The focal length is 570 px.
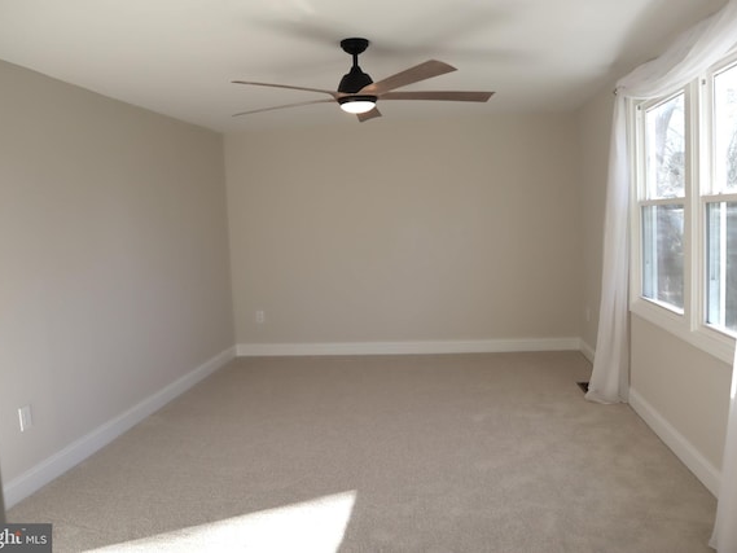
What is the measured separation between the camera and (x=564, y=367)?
4.83 meters

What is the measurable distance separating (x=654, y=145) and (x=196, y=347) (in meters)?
3.86

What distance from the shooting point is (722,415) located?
2.57 metres

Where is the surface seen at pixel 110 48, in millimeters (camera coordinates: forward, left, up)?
(2802, 1266, 1120)

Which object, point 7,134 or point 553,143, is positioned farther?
point 553,143

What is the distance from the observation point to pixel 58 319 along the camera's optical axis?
324 cm

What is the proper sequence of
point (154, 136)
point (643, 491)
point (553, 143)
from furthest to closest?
point (553, 143), point (154, 136), point (643, 491)

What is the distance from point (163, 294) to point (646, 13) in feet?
12.0

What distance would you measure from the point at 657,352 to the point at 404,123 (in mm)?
3090

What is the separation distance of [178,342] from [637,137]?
372 centimetres

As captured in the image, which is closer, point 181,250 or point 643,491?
point 643,491

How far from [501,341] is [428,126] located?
2180 millimetres

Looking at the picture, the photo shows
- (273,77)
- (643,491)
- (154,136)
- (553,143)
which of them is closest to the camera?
(643,491)

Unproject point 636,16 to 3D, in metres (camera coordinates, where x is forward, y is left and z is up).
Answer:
(2.60, -1.24, 1.21)

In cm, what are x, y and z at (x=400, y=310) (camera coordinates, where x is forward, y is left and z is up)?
(558, -32, -33)

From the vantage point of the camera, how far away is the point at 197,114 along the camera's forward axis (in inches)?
178

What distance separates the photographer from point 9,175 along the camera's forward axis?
291 cm

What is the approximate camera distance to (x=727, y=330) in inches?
103

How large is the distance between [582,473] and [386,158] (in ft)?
11.3

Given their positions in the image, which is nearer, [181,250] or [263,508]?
[263,508]

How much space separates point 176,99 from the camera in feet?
12.9

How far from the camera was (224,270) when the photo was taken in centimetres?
558

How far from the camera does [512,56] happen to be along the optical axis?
320 centimetres
